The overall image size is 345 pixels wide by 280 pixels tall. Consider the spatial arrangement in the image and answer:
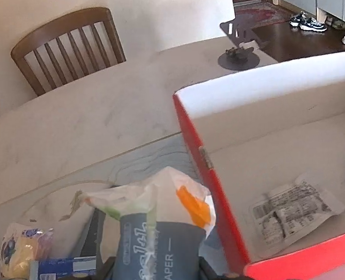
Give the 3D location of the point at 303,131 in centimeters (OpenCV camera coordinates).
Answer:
(18.6, -1.8, 38.1)

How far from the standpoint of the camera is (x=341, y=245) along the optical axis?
7.29 inches

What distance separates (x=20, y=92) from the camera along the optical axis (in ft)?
4.039

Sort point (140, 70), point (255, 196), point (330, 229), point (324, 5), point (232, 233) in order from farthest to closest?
point (324, 5) > point (140, 70) > point (255, 196) > point (330, 229) > point (232, 233)

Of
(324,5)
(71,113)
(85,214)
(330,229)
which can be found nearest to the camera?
(330,229)

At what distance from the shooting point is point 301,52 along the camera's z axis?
1979 millimetres

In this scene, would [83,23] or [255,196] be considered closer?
[255,196]

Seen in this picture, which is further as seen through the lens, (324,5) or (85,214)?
(324,5)

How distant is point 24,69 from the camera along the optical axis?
109.6cm

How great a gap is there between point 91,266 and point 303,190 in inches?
9.98

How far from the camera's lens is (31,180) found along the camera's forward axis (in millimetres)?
433

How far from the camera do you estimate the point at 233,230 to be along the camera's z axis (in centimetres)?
18.9

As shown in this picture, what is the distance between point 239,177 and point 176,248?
0.249m

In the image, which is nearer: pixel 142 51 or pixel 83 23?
pixel 83 23

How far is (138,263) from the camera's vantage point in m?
0.103

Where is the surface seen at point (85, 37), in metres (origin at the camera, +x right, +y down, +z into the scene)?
(-0.363, -0.454, 1.154)

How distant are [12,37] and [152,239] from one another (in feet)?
4.166

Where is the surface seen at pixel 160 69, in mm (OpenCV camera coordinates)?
(-24, -146, 580)

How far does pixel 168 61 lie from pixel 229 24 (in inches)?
6.16

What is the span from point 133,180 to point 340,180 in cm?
27.3

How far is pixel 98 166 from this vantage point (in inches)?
16.45

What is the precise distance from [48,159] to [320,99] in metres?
0.438

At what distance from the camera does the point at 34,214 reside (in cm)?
37.9
